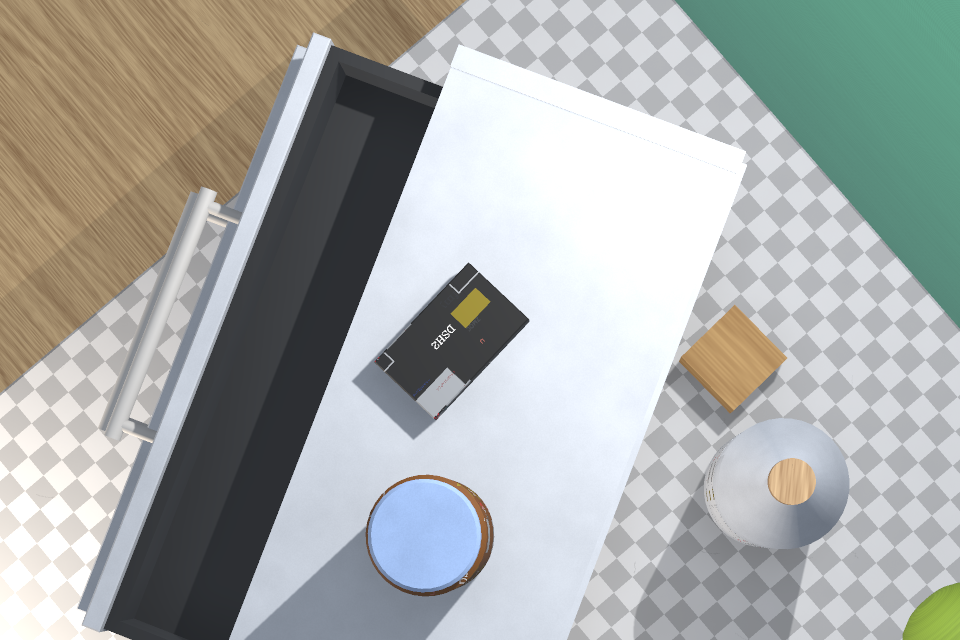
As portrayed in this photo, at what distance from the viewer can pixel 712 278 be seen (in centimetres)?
204.4

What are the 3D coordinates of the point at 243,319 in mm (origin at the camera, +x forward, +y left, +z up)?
(1681, 148, 0)

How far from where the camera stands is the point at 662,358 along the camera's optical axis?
1619 millimetres

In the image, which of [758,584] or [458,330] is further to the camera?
[758,584]

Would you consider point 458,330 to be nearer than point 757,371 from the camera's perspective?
Yes

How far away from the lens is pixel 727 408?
2.016 metres

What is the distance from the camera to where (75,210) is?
2951mm

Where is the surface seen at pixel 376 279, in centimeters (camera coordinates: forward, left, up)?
(163.0, 6.3, 2.5)

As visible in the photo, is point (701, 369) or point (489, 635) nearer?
point (489, 635)

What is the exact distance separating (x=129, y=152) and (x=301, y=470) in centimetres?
138.7

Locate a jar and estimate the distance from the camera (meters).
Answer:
[429,535], 1.476 meters

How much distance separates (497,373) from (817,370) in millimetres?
480

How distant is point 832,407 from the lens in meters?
2.032

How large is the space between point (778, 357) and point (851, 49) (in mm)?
453

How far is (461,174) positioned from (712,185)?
153mm

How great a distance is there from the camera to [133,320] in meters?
2.060

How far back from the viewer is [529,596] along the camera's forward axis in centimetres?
161.1

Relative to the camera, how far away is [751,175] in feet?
6.721

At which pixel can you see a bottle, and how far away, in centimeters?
(777,485), 172.0 centimeters
